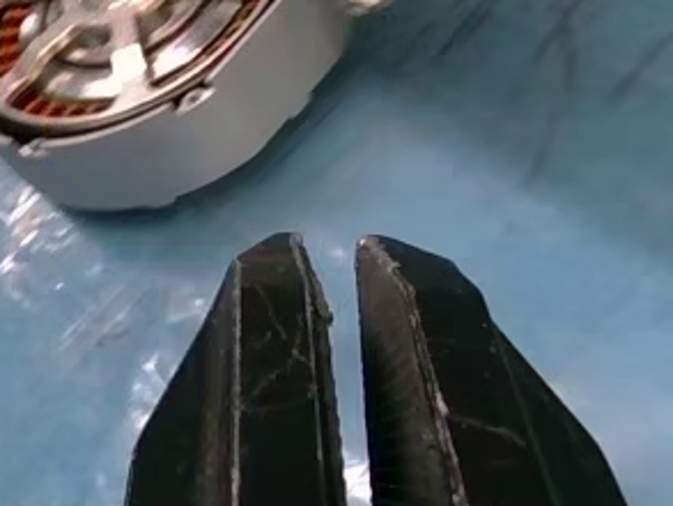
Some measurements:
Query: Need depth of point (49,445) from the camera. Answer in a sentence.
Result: The camera depth at point (49,445) is 18.1 centimeters.
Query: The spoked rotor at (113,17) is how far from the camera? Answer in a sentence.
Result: The distance between the lens and the spoked rotor at (113,17) is 18.6 centimeters.
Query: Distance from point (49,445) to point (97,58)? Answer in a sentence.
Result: The 3D distance between point (97,58) and point (49,445) comes to 8.0 centimeters.
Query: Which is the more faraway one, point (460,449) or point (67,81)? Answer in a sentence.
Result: As for point (460,449) and point (67,81), the farther away is point (67,81).
